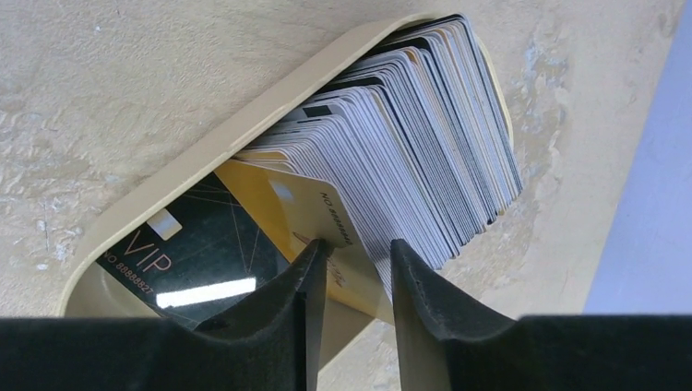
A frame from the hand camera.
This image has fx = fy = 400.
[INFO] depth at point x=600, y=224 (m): 0.33
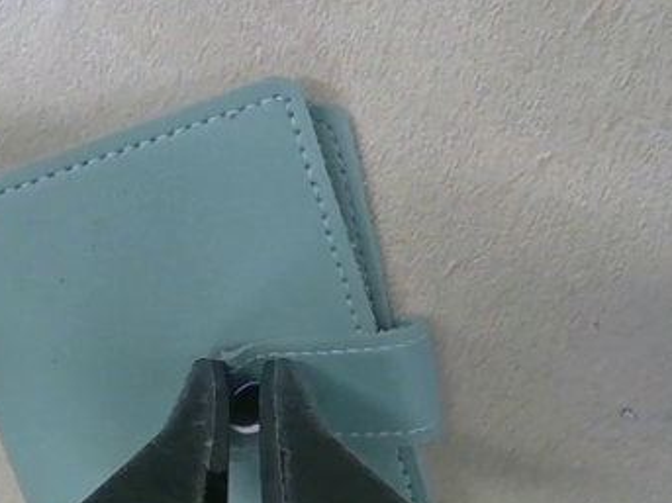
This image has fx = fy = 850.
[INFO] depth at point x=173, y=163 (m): 0.15
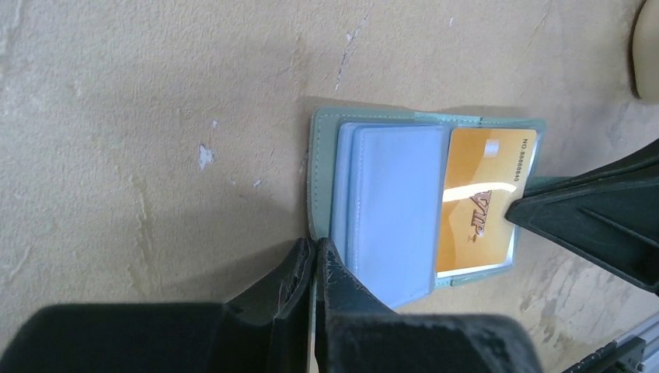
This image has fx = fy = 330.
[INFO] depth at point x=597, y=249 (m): 0.19
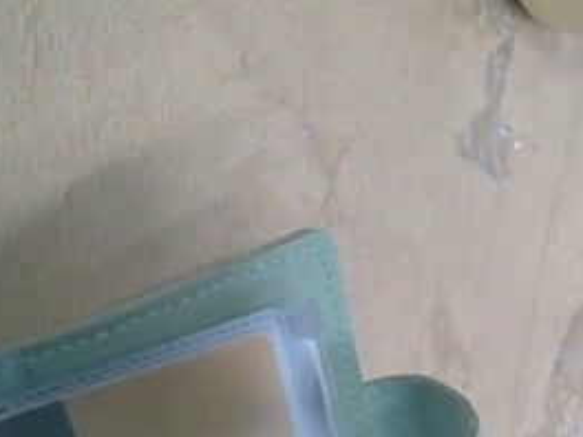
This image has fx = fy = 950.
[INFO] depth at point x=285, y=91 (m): 0.22
